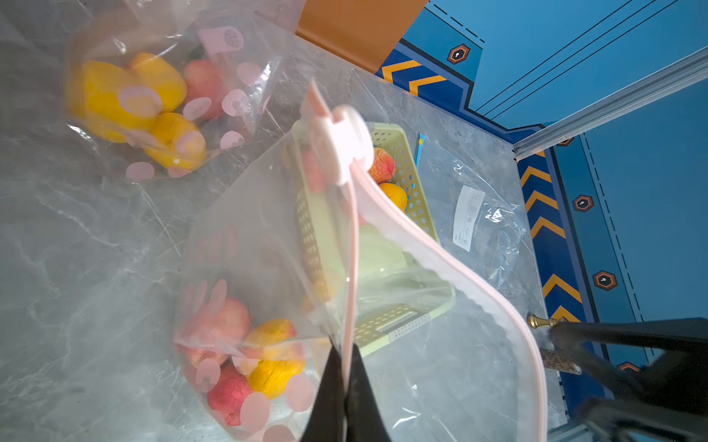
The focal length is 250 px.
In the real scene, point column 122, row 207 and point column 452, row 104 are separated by 74.0 centimeters, point to point.
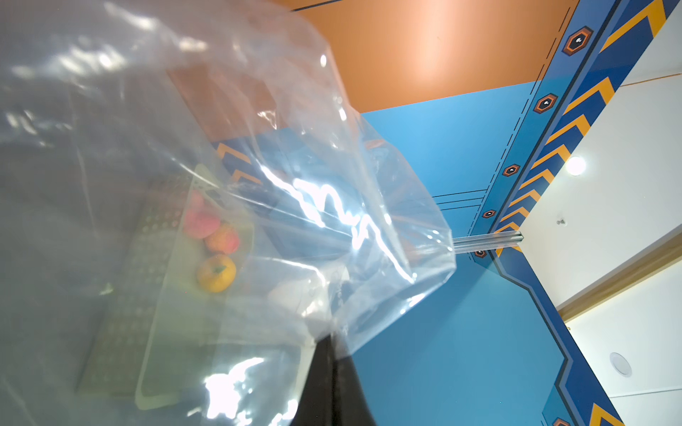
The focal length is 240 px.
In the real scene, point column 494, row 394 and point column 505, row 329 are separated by 18.6 centimeters, point to point.
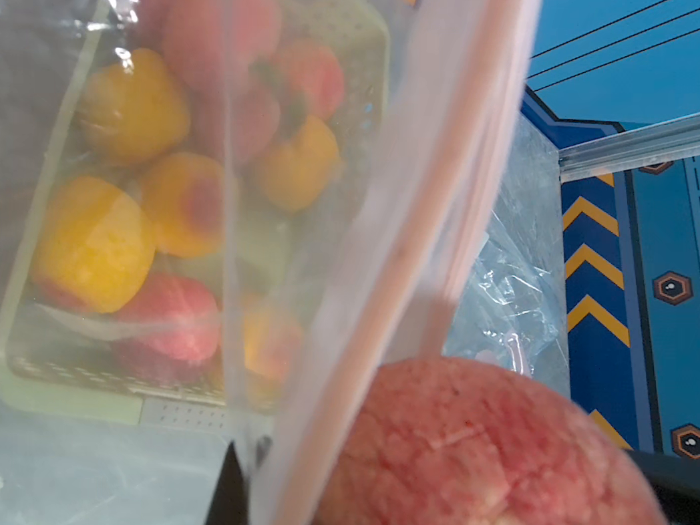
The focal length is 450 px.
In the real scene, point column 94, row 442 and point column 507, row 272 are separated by 53.4 centimeters, point to point.
